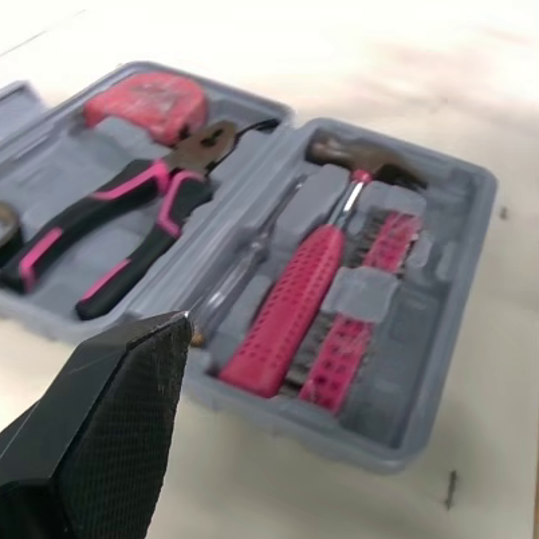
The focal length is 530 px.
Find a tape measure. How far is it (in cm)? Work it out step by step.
Position in the image: (144, 101)
Edges: (99, 92), (207, 118)
Apparent size = sqrt((207 - 99)^2 + (118 - 92)^2) = 111 px
True size: about 6.5 cm
Depth = focal length * true size / apparent size = 530 * 6.5 / 111 = 31.0 cm
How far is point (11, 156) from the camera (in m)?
0.27
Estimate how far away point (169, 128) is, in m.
0.30
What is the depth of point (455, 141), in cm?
36.2
